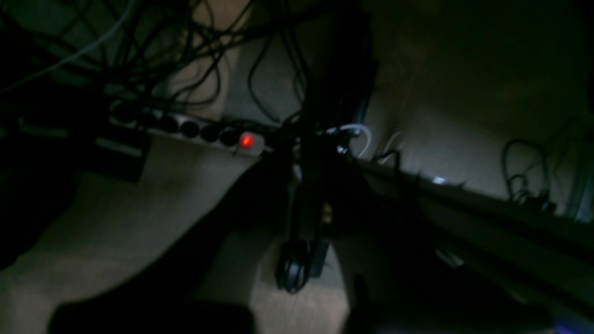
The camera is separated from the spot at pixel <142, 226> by 626 mm.
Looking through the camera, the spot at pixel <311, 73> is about 675 mm away.
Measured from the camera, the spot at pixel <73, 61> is 555 mm away.
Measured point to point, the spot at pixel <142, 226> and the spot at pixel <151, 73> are 376 mm apart.
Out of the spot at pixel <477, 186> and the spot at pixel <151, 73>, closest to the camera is the spot at pixel <151, 73>.
